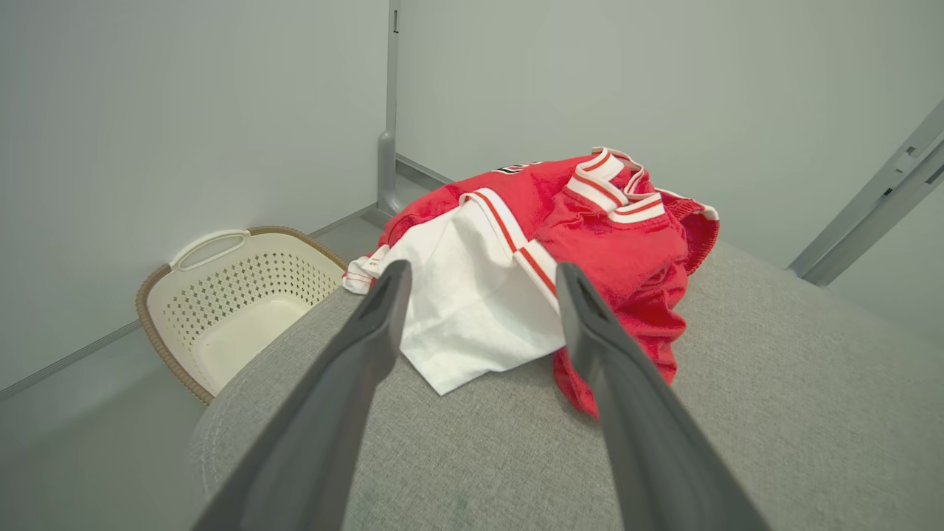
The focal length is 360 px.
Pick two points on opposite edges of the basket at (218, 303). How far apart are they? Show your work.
Real span ≈ 27.2 cm
Opposite edges: (160, 356), (299, 231)
Apparent span = √((299 - 160)² + (356 - 231)²) = 187 px
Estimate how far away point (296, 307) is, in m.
0.69
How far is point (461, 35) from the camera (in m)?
0.77
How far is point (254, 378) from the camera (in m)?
0.23
